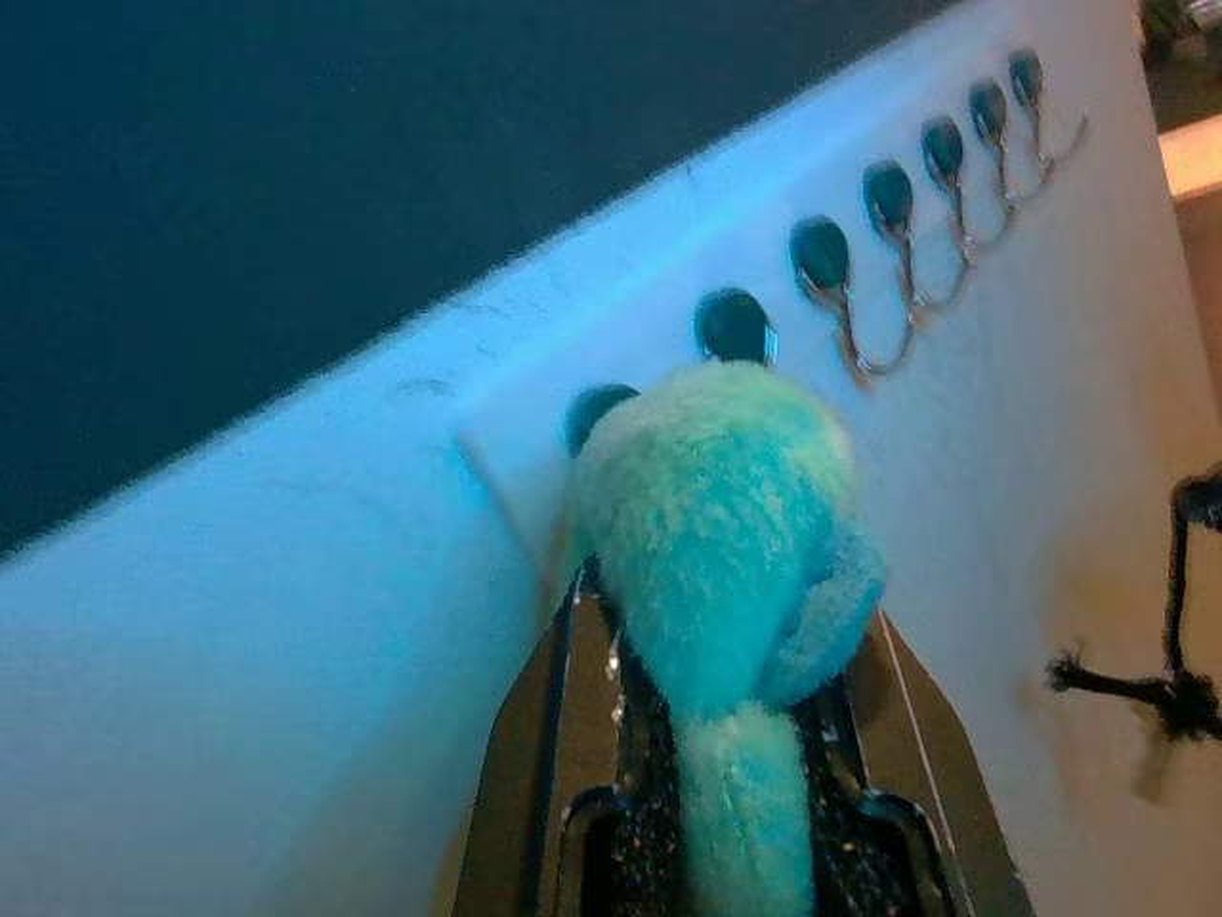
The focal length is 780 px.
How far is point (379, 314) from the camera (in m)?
0.102
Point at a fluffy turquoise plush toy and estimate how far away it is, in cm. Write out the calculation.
Pixel: (739, 568)
Edges: (651, 672), (875, 603)
Apparent size = sqrt((875 - 651)^2 + (672 - 603)^2) = 234 px
Real size: about 2.3 cm
Depth = focal length * real size / apparent size = 780 * 2.3 / 234 = 7.7 cm
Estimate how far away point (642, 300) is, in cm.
13.0
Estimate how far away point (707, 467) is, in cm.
7.7
